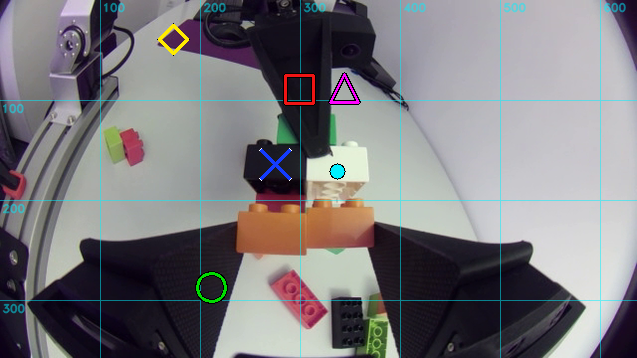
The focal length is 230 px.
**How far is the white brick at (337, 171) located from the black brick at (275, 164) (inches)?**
1.2 inches.

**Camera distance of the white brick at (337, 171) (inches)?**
4.4 inches.

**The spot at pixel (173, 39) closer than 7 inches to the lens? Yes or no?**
No.

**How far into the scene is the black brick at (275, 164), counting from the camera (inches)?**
4.5 inches.

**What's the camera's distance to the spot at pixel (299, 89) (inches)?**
4.7 inches.

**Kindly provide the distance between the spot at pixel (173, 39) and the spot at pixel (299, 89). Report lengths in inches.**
20.9 inches.

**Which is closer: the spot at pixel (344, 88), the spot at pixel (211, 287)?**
The spot at pixel (211, 287).

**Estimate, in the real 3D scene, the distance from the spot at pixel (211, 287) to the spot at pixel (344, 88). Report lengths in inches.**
26.6 inches.

